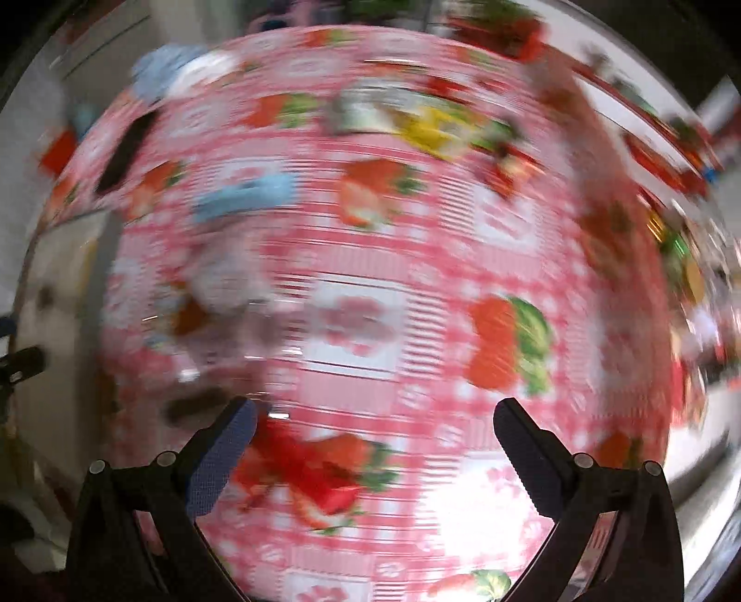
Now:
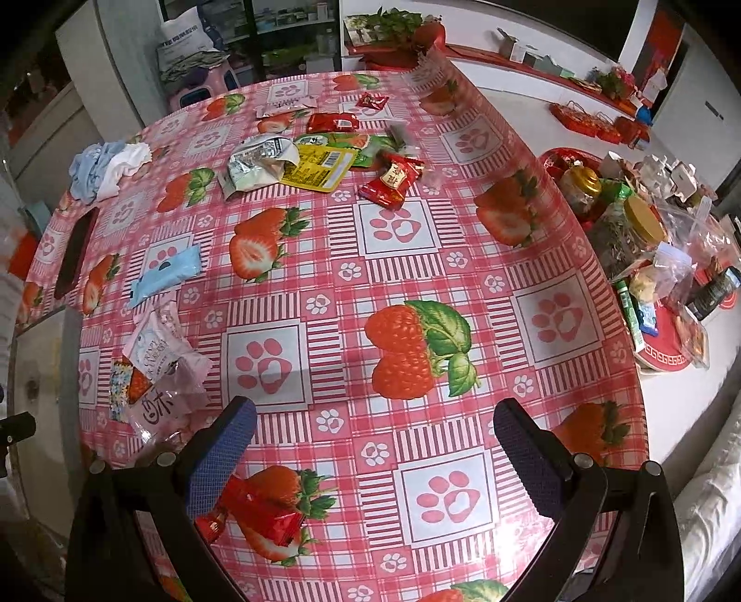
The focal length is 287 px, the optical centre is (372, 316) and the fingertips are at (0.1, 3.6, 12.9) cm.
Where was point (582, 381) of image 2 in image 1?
[622, 413]
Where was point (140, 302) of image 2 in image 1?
[209, 218]
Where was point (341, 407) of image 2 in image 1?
[427, 384]
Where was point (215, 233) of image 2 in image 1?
[315, 165]
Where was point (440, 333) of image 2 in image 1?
[529, 335]
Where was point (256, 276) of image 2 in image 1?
[361, 225]
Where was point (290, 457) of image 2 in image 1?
[364, 426]
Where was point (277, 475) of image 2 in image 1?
[346, 443]
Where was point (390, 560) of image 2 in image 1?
[428, 540]
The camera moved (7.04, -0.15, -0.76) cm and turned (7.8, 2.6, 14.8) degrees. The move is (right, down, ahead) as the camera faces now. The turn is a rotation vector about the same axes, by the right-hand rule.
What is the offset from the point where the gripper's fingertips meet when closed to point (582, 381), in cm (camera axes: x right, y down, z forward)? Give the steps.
In image 1: (622, 413)
Lens distortion: too large to triangulate
Depth: about 19.2 cm
Right of the camera: about 17.9 cm
Down from the camera: about 5.6 cm
Offset = (right, down, depth) - fingertips = (17.9, 5.6, 19.2) - (0.1, 3.6, 12.9) = (17.8, 2.0, 6.3) cm
If I closed now, would that point be between the fingertips? no
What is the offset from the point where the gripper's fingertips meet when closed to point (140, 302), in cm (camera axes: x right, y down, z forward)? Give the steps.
In image 1: (209, 218)
Lens distortion: too large to triangulate
Depth: about 22.2 cm
Right of the camera: about -23.9 cm
Down from the camera: about -1.4 cm
Offset = (right, down, depth) - fingertips = (-23.9, -1.4, 22.2) - (0.1, 3.6, 12.9) = (-24.0, -5.0, 9.3) cm
If I closed now, would that point be between the fingertips? no
